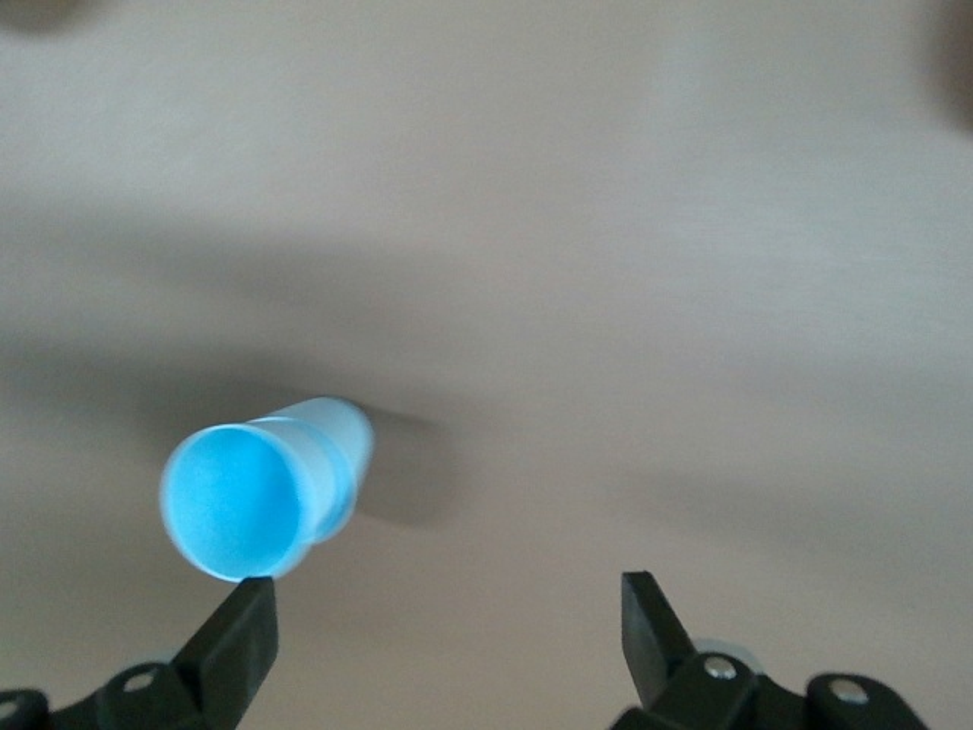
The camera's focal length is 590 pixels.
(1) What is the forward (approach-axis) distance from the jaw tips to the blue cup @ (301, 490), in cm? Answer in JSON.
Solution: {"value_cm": 10.7}
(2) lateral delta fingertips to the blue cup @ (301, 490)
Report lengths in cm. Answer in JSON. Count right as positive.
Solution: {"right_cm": -7.5}
